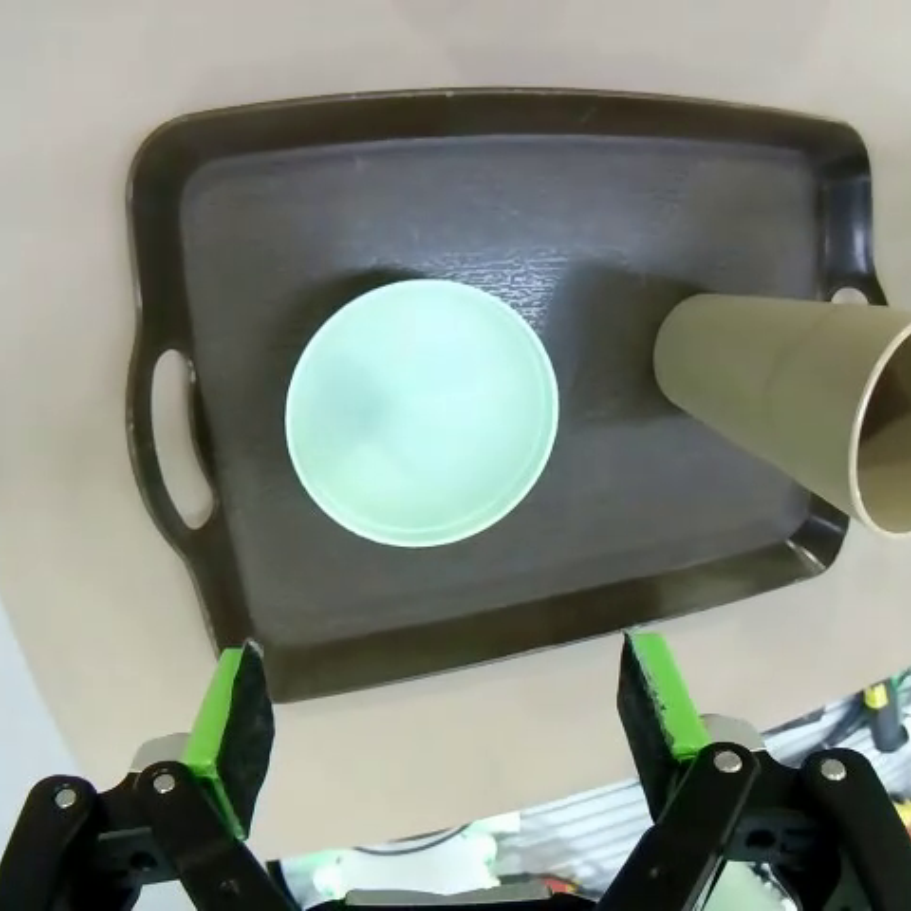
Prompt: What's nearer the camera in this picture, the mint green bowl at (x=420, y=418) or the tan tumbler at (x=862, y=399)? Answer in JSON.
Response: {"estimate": "tan tumbler"}

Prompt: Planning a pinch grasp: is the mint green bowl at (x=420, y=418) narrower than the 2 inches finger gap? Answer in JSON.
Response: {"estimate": false}

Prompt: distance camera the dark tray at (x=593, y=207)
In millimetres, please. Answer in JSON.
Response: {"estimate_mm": 328}

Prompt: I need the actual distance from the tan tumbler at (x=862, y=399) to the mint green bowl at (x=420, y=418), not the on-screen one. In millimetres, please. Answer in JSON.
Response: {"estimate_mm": 190}

